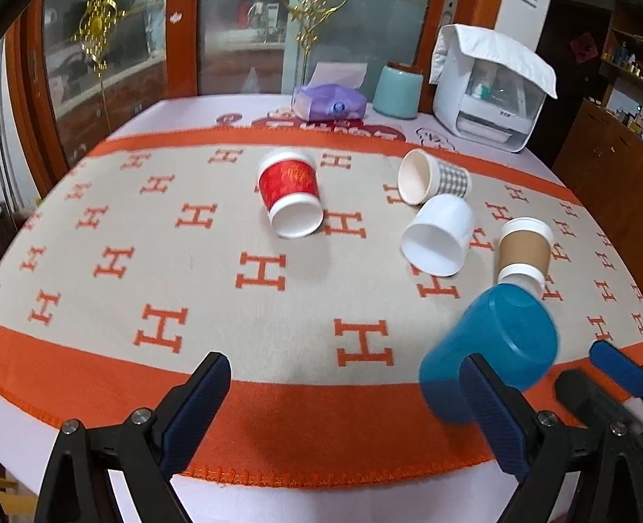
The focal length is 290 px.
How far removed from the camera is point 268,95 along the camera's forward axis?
729 mm

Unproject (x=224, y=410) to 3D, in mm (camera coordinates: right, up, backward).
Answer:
(-72, -107, -183)

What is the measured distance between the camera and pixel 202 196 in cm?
34.9

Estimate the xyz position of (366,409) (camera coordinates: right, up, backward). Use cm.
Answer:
(3.2, -10.9, -19.3)

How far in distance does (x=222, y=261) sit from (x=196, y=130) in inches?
14.58

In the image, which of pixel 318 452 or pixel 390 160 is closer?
pixel 318 452

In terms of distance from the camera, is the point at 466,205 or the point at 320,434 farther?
the point at 466,205

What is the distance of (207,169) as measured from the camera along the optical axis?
0.394 m

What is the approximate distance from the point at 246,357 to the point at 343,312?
9.2 centimetres

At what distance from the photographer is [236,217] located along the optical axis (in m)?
0.325

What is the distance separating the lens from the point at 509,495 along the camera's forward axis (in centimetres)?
13.7

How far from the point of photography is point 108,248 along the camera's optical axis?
276mm

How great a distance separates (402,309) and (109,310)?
0.284 meters

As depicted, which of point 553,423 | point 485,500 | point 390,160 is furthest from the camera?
point 390,160

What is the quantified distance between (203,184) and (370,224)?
23.0 centimetres

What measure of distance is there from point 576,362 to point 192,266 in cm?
43.7

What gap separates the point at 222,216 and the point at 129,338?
0.173 metres

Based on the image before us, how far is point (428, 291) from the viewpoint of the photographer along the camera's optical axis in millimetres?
276

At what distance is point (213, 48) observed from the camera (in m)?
0.604

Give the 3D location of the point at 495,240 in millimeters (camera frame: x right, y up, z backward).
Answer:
(236, 31, -345)

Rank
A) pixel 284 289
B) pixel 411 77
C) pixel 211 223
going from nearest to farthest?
pixel 284 289, pixel 211 223, pixel 411 77

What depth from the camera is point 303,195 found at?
273 mm

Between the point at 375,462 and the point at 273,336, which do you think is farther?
the point at 273,336
